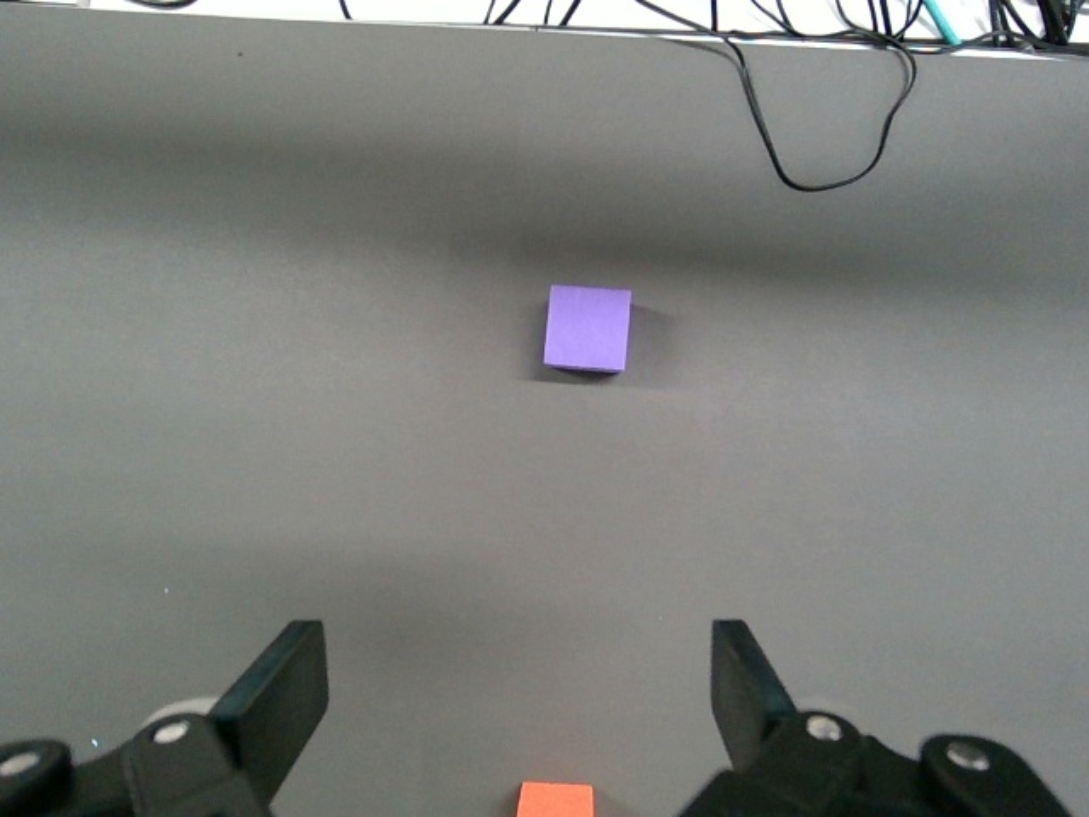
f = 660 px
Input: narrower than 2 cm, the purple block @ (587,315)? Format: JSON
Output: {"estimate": false}
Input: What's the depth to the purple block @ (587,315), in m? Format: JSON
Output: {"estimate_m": 0.487}
